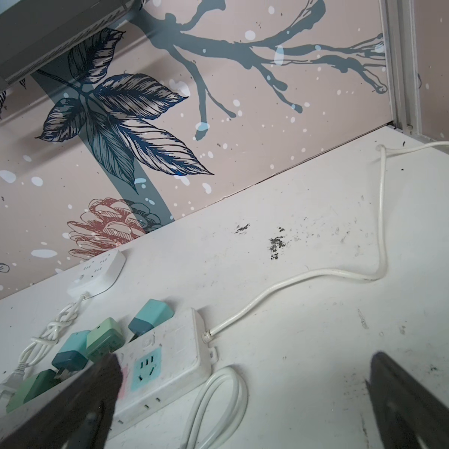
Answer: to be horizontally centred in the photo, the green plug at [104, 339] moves right.
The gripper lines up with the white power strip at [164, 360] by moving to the left.
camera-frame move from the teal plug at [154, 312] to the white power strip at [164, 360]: 3.7 cm right, 2.2 cm down and 7.4 cm back
